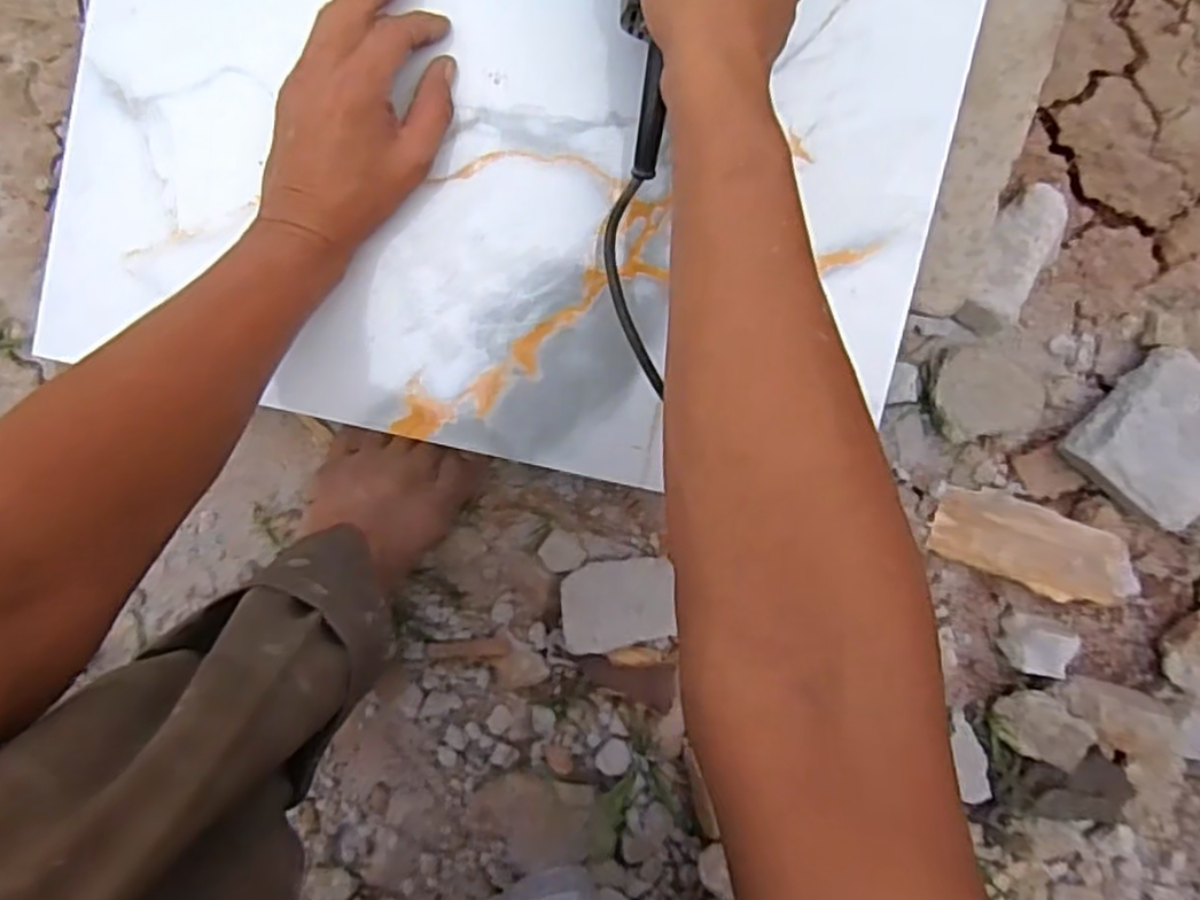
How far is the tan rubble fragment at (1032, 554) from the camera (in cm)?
58.7
